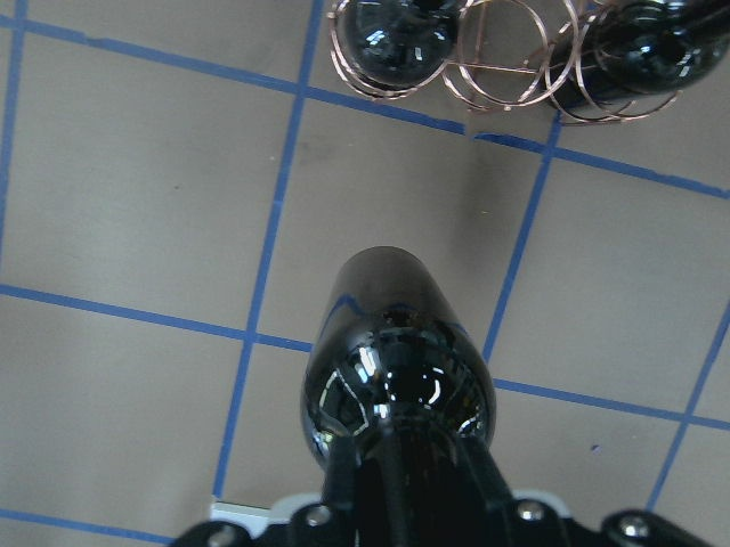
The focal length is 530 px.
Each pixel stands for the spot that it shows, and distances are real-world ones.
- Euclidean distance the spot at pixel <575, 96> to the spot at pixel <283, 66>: 25 cm.
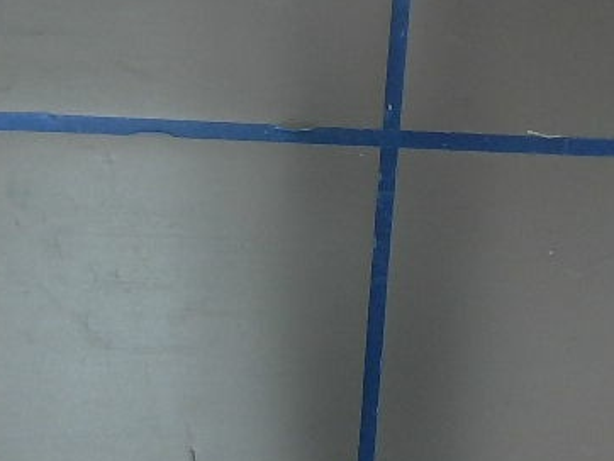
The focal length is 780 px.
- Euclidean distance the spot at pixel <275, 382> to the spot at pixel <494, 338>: 13 cm.
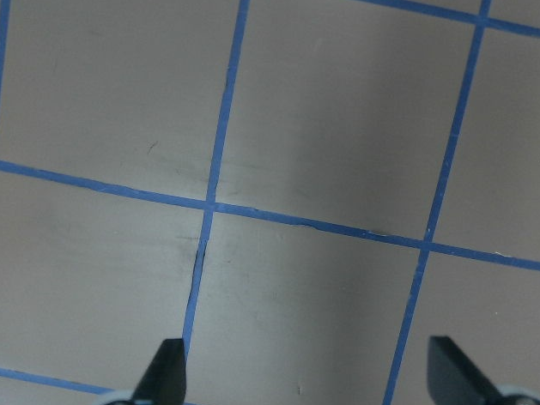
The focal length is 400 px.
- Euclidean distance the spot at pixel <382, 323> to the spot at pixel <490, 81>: 29 cm.
